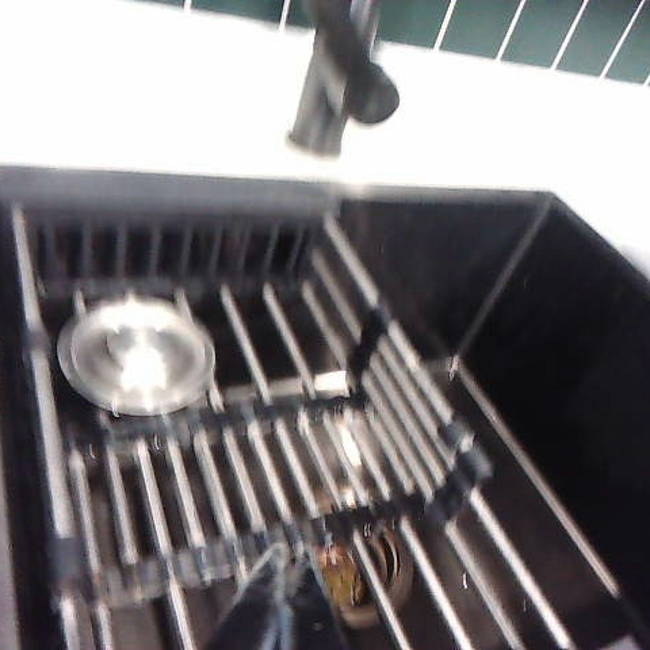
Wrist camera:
Operator: Is the round metal strainer near 136,355 right of the gripper or left of it?
Robot: Left, as far as I can tell.
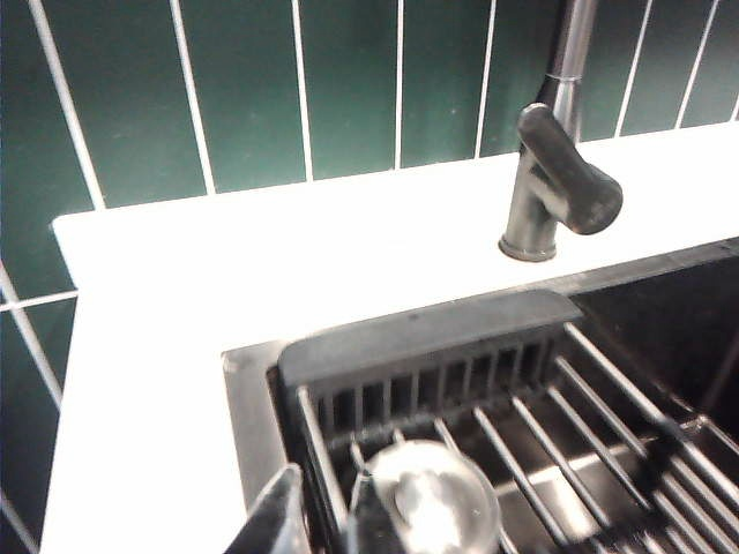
Operator: Is the slatted drain rack near 553,438 right of the gripper or left of it?
Robot: Right, as far as I can tell.
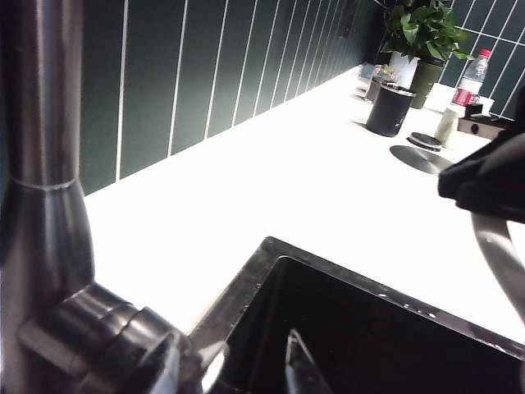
Operator: Is the faucet near 44,197 right of the gripper or left of it?
Robot: Left, as far as I can tell.
